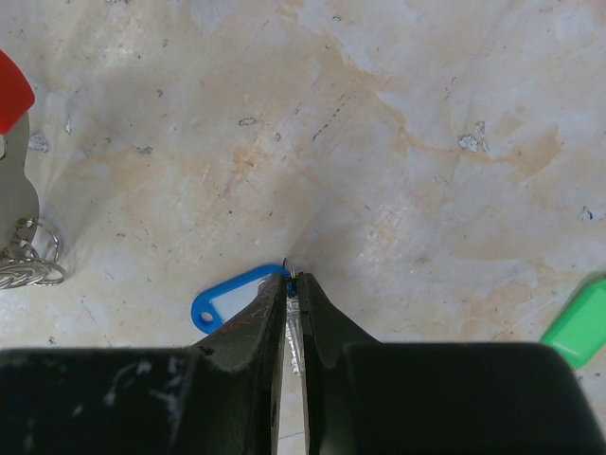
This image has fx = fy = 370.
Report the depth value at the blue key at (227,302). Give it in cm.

~16.1cm

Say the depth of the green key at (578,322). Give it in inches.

~6.1in

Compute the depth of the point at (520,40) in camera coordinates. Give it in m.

~0.132m

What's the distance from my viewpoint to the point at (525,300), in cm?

~15.8cm

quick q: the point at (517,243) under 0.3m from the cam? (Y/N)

Y

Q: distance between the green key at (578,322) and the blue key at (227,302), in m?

~0.150m

